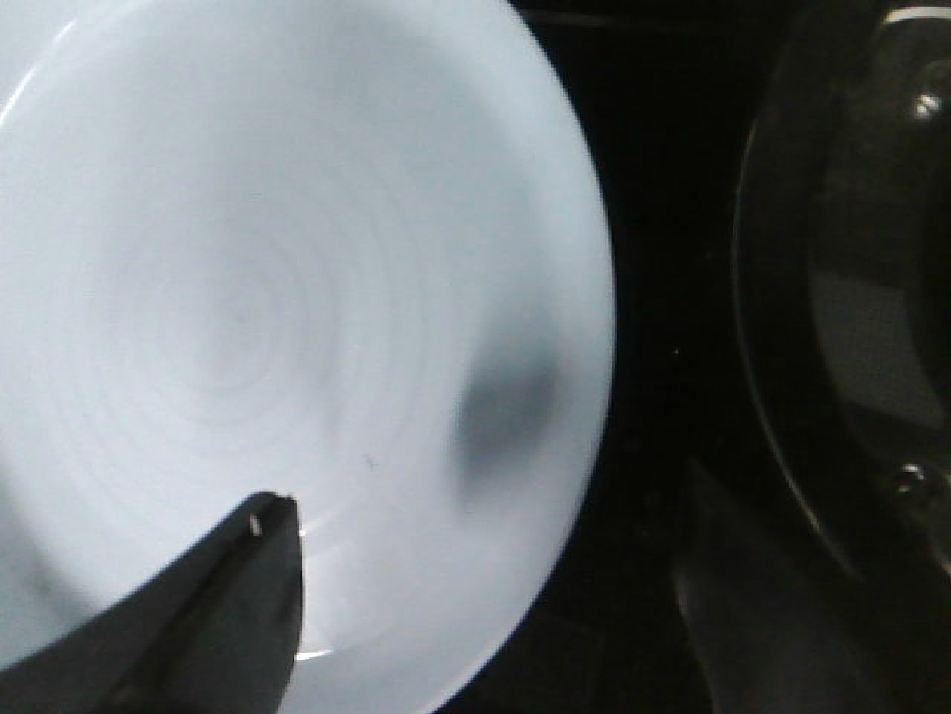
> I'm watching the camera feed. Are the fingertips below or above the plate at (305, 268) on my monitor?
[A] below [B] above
A
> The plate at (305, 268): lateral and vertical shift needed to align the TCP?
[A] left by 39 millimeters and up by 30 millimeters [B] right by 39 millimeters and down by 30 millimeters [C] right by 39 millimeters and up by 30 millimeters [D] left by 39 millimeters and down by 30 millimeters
A
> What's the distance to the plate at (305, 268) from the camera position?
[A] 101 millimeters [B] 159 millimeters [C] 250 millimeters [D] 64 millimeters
B
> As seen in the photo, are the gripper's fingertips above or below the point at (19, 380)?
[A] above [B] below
B
